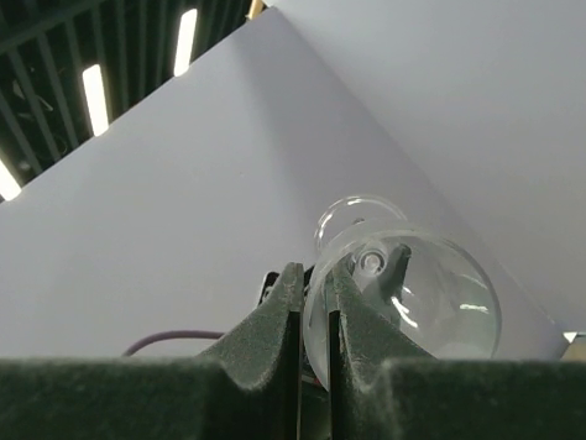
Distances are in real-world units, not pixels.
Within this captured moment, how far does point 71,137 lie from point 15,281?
8.841 feet

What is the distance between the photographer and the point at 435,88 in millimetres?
820

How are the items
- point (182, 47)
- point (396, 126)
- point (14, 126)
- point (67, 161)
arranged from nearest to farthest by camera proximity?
point (67, 161) → point (396, 126) → point (14, 126) → point (182, 47)

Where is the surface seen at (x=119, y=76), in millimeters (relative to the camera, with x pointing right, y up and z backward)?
(-1070, 890, -3048)

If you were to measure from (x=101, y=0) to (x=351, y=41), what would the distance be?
187.5 cm

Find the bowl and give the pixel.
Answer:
(435, 291)

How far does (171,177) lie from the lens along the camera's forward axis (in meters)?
0.878

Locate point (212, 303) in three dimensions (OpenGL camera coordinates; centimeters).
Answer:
(-13.9, -14.4, -84.5)

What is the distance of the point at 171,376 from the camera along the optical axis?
3.5 cm

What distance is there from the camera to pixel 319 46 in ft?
3.209

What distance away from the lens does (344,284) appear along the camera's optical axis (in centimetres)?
12.1

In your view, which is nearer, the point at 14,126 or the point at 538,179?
the point at 538,179

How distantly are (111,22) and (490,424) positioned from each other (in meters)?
2.984

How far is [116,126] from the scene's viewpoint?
2.876ft

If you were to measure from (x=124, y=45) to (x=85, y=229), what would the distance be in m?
2.372

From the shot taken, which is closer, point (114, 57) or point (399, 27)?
point (399, 27)

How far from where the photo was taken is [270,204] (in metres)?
0.908

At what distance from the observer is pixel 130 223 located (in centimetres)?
84.5
